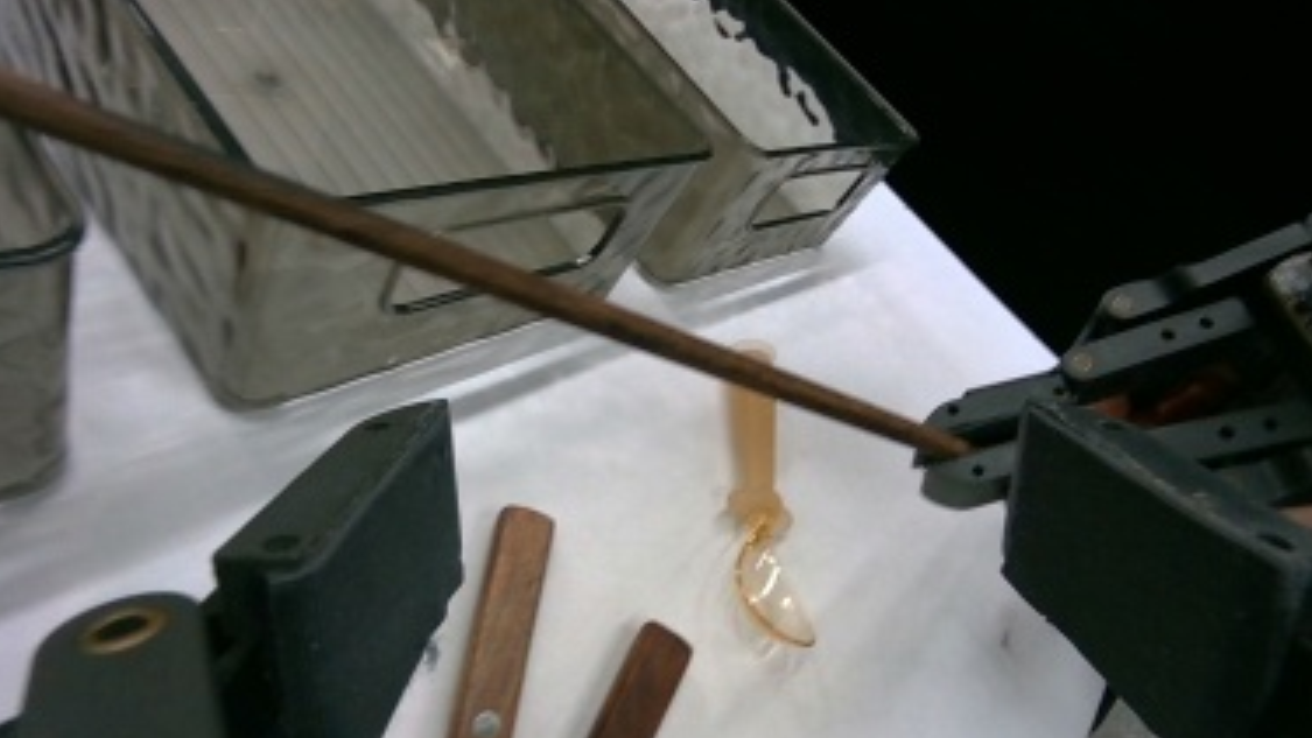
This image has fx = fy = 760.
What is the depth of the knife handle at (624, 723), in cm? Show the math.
Real size: about 1.6 cm
Edge pixels: (599, 711), (653, 737)
Size in the image = sqrt((653 - 599)^2 + (737 - 711)^2) = 60 px
Depth = focal length * real size / size in the image = 760 * 1.6 / 60 = 20.3 cm
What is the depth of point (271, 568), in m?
0.064
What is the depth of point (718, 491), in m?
0.272
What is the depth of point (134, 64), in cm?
16.4
